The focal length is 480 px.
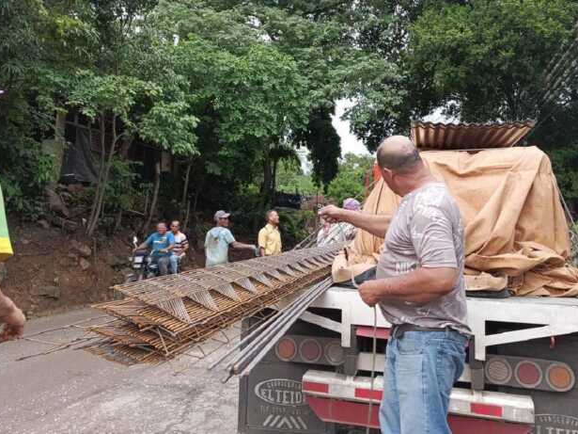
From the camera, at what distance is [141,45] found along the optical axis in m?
9.47

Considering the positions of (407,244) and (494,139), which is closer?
(407,244)

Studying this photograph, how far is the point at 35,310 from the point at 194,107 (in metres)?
6.75

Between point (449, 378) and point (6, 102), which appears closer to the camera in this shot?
point (449, 378)

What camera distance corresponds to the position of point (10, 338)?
188cm

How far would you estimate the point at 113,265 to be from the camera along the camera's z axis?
1090 cm

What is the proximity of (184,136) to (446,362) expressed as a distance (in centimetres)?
880

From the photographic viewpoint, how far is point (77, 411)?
13.4ft

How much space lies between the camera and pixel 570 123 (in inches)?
742

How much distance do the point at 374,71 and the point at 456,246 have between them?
1323 cm

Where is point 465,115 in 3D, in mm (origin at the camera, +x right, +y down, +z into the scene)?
(6845, -3929, 18255)

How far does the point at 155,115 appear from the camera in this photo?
31.5ft

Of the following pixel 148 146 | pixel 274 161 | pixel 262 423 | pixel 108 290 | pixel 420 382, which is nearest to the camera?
pixel 420 382

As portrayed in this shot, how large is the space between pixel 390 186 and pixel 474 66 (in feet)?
47.3

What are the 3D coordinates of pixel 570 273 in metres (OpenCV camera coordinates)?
(1.79, 0.36, 2.98)

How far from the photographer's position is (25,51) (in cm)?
754

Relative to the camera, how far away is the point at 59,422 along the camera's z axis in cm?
385

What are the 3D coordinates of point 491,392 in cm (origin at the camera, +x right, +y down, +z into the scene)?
(110, 95, 256)

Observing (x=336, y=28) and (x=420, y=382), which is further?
(x=336, y=28)

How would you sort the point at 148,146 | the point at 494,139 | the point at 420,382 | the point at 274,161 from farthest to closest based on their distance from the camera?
the point at 274,161 → the point at 148,146 → the point at 494,139 → the point at 420,382

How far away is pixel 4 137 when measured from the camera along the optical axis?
27.9ft

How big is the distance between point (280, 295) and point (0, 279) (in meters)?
7.07

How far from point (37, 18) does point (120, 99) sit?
183 cm
